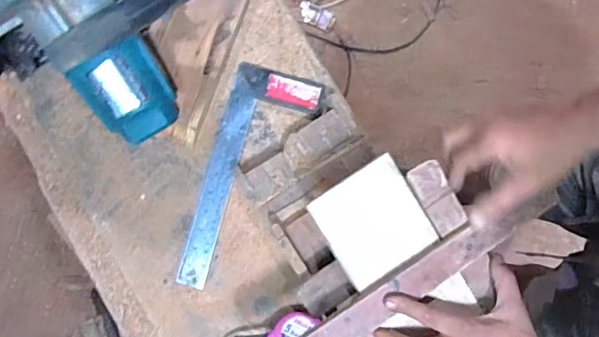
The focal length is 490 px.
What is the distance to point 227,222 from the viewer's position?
0.66 metres

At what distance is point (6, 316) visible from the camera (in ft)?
4.95

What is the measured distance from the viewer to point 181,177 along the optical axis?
65.7 cm

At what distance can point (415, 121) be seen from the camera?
50.59 inches

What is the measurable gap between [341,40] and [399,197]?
0.91 m

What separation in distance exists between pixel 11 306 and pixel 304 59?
1.36m

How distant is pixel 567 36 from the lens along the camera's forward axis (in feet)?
4.46

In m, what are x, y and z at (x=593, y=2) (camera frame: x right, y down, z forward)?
(0.829, -0.466, 1.373)

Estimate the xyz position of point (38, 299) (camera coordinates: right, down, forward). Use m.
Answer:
(-0.820, 0.411, 1.529)

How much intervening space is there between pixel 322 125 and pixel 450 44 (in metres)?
0.88

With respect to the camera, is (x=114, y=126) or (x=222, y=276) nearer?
(x=114, y=126)

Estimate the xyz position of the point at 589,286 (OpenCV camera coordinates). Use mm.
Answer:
(338, 137, 567)

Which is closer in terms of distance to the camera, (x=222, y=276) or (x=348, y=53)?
(x=222, y=276)

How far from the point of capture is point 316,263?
0.58 m

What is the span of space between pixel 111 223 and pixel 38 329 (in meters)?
1.11

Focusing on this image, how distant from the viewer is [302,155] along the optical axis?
630 millimetres

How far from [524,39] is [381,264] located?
1.10 m

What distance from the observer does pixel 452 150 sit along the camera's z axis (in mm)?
513

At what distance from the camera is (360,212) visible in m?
0.53

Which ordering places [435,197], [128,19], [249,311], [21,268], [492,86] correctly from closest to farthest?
[128,19]
[435,197]
[249,311]
[492,86]
[21,268]

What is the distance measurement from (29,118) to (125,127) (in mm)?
192

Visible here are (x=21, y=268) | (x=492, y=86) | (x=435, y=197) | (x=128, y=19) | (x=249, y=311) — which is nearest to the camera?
(x=128, y=19)

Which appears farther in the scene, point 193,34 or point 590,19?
point 590,19
